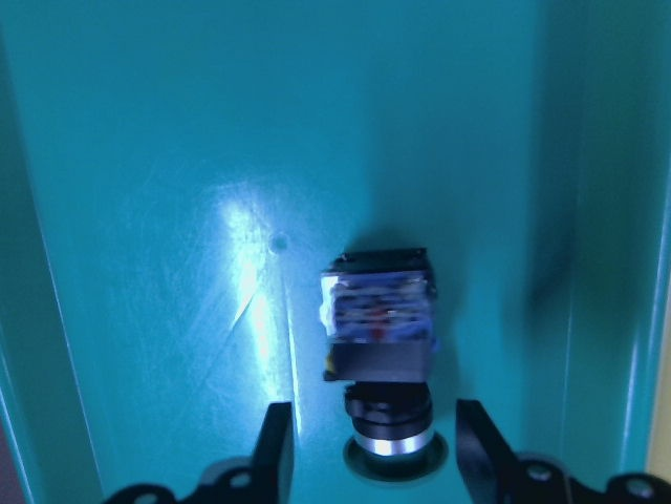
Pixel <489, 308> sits 18.4 cm from the camera.
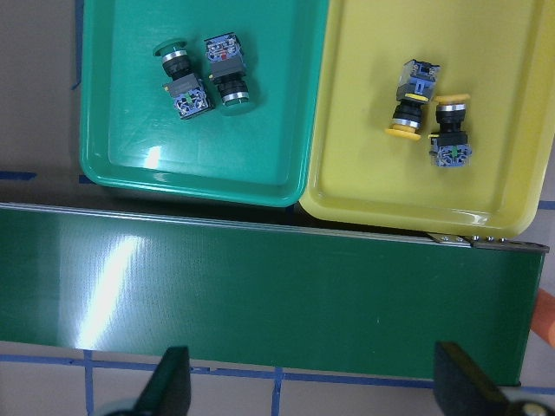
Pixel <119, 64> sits 44.5 cm from the camera.
